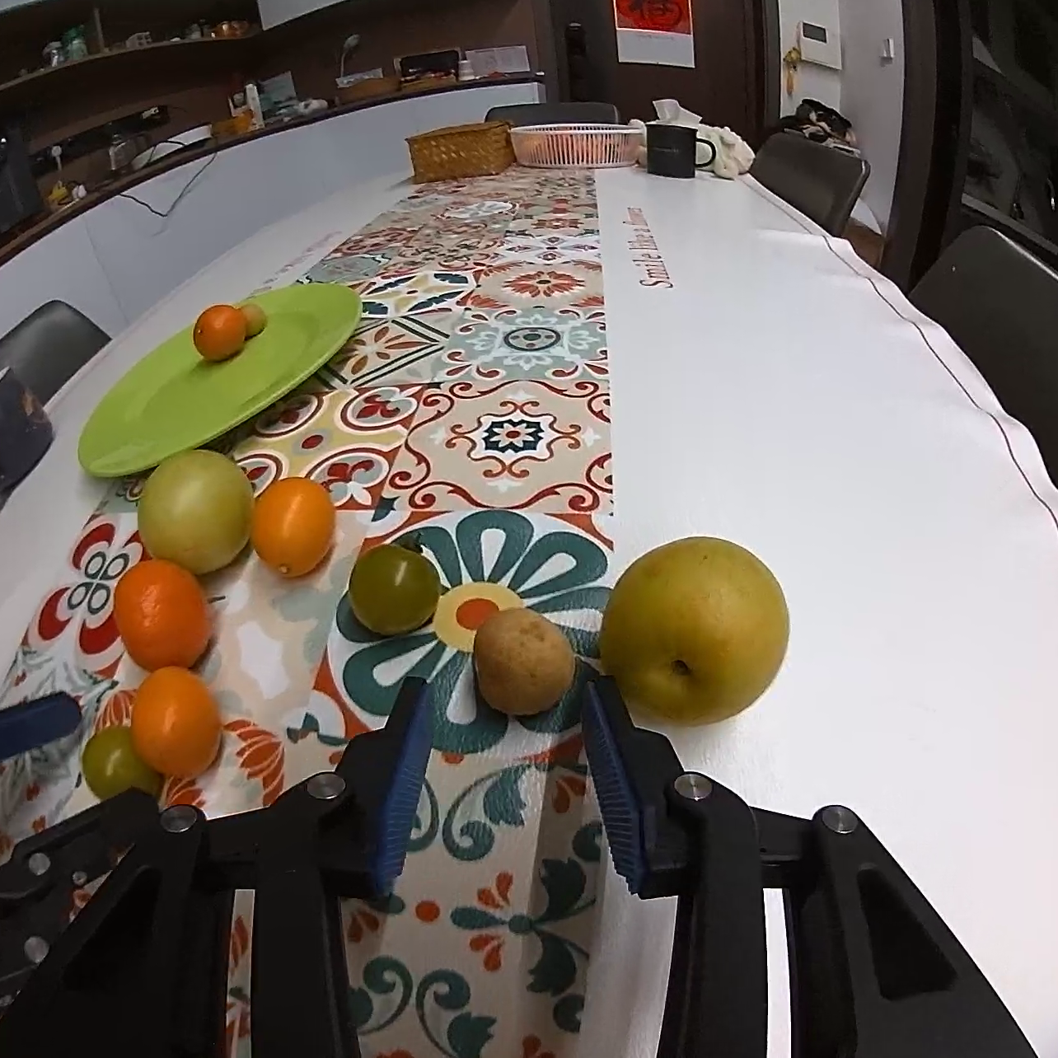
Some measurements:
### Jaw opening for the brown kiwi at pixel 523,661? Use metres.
0.026 metres

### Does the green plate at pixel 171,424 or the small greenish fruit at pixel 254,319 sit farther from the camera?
the small greenish fruit

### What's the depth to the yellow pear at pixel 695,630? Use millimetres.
103 millimetres

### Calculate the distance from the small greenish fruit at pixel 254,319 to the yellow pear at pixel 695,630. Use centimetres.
35.8 centimetres

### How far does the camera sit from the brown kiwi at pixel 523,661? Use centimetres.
12.3 centimetres

